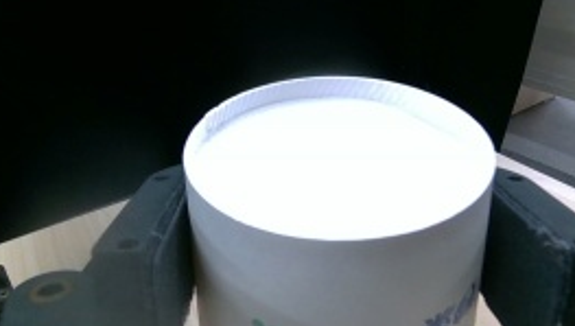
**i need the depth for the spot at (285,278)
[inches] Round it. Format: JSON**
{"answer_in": 3}

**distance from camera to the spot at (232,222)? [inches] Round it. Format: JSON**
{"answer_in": 3}

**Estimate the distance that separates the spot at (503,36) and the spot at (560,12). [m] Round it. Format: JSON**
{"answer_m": 0.31}

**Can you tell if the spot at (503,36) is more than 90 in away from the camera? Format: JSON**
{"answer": false}

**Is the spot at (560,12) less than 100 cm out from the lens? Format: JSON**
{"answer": false}

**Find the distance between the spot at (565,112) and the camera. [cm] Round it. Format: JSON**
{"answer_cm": 202}

